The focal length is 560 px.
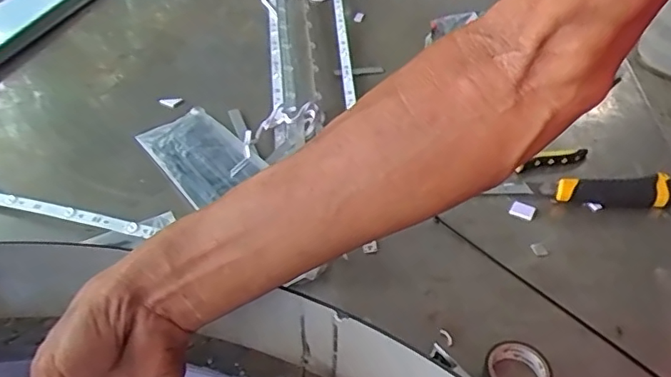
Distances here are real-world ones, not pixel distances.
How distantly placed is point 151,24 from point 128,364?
810 mm

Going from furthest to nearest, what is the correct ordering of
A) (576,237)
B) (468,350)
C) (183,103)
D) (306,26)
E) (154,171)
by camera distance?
(306,26), (183,103), (154,171), (576,237), (468,350)

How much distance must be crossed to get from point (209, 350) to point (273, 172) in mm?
151

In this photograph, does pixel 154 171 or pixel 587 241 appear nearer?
pixel 587 241

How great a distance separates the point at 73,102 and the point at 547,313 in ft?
2.156

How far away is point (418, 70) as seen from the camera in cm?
30.8

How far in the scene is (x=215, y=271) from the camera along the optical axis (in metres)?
0.315

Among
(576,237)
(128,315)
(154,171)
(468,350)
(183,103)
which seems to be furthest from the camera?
(183,103)

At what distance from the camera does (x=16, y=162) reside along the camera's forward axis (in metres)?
0.634

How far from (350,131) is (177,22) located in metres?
0.775

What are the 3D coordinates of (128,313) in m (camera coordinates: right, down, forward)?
(-0.113, 0.069, 0.309)

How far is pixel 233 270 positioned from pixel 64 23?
844 millimetres

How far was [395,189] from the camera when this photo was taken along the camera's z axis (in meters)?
0.300

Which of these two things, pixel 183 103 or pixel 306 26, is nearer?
pixel 183 103

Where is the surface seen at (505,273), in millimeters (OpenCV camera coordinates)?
(169, 84, 553)

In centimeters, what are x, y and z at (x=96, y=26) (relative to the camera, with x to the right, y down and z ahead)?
(-42.8, -29.0, 101.1)

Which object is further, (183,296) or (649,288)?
(649,288)

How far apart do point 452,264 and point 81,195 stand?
0.412 meters

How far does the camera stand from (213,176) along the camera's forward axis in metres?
0.641

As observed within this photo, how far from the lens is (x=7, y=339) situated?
403 mm

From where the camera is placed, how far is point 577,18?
0.263 m

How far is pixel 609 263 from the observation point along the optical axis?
1.848 feet

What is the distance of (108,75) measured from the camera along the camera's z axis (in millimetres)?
855
